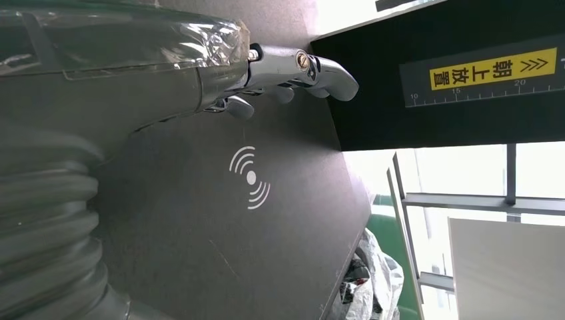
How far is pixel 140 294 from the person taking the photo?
160mm

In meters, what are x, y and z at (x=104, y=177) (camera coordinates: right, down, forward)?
(-0.092, 0.007, 0.146)

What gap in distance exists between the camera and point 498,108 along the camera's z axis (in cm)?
26.4

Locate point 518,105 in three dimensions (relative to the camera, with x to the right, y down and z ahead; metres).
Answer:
(0.213, -0.052, 0.255)

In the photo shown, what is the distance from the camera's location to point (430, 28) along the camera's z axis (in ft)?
0.85

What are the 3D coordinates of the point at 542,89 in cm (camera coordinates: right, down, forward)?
(22.2, -6.2, 24.1)

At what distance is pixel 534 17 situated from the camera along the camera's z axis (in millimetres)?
222

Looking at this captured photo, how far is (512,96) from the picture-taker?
0.835 feet

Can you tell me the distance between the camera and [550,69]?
23.2cm

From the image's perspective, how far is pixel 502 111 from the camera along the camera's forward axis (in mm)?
264

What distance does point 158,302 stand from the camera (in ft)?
0.55

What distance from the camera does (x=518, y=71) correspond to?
24.3cm
